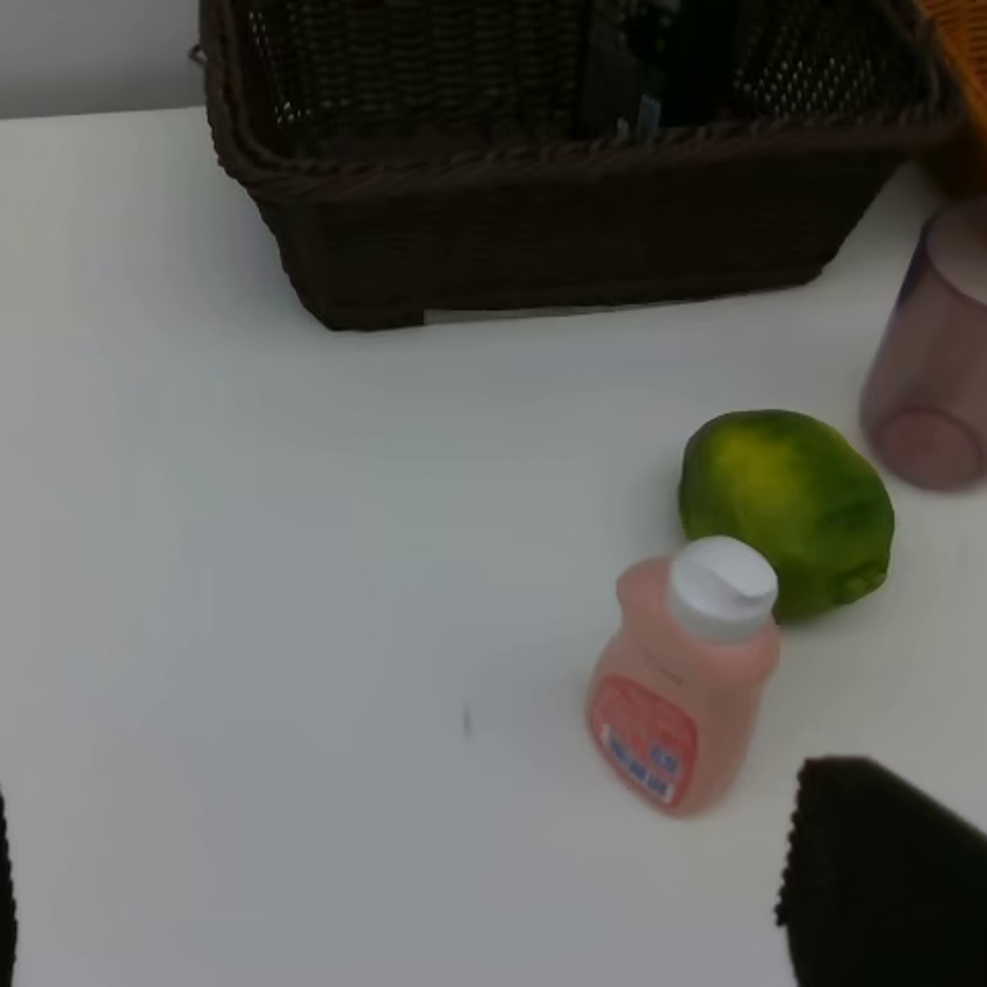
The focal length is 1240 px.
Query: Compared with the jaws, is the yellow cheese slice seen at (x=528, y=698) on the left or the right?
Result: This image doesn't seem to have a yellow cheese slice in it.
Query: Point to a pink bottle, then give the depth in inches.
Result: (x=681, y=681), 13.9 in
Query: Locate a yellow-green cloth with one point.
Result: I don't see a yellow-green cloth.
